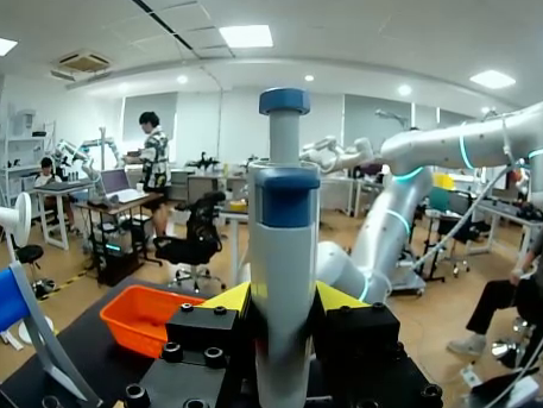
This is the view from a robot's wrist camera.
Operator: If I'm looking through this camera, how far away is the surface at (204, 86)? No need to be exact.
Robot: It's 182 in away.
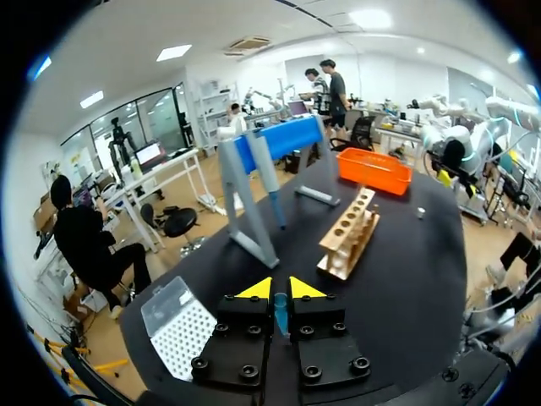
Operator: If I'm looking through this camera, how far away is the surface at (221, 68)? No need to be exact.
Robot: It's 142 in away.
